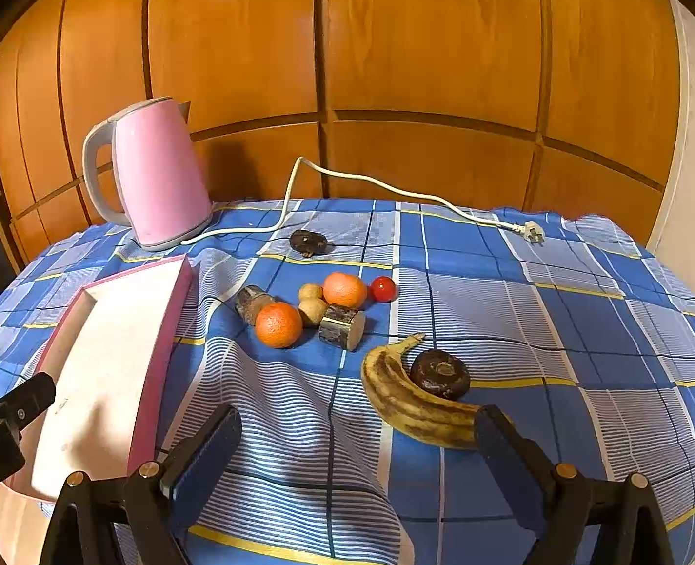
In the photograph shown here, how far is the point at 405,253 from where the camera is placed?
0.37 meters

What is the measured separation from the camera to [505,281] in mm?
322

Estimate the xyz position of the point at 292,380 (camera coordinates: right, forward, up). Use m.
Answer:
(-0.040, 0.204, -0.069)

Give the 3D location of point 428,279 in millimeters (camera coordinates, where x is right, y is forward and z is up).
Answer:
(89, 324, 4)

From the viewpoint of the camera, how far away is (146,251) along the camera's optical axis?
42.7cm

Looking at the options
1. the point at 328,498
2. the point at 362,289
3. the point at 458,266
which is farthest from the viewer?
the point at 458,266

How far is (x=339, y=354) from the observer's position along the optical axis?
0.24 metres

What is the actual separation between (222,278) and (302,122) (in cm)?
33.3

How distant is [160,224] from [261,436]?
38.7 cm

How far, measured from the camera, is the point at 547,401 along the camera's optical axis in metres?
0.19

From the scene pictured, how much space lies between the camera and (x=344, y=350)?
0.808ft

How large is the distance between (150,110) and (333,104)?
11.73 inches

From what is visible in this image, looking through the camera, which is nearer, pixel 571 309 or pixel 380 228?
pixel 571 309

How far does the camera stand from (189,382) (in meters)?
0.21

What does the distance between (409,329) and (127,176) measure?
450 mm

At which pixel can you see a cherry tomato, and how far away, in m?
(383, 289), 0.290 m

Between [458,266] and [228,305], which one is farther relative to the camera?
[458,266]

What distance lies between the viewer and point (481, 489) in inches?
5.43

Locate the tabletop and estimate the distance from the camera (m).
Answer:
(583,320), 0.263 m
